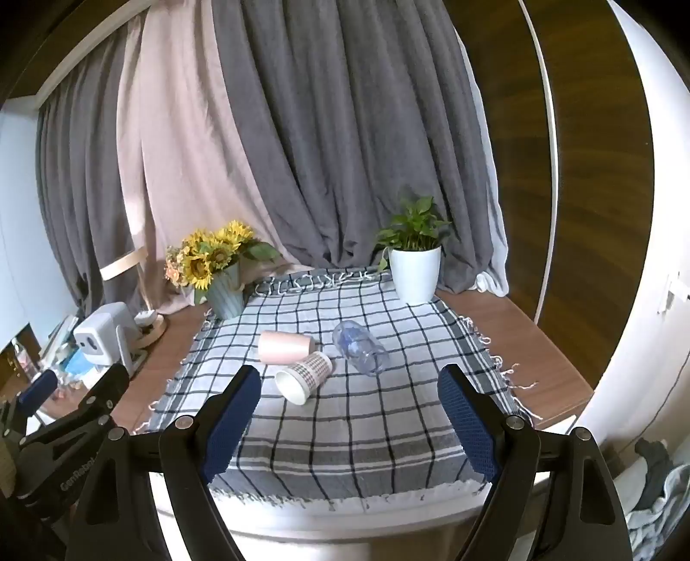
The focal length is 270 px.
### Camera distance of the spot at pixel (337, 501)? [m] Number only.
0.391

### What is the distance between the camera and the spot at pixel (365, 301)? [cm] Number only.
74.3

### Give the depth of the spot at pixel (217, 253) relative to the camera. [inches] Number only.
24.2

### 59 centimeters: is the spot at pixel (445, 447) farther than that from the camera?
No

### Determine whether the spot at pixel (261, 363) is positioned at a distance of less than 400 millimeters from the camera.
No

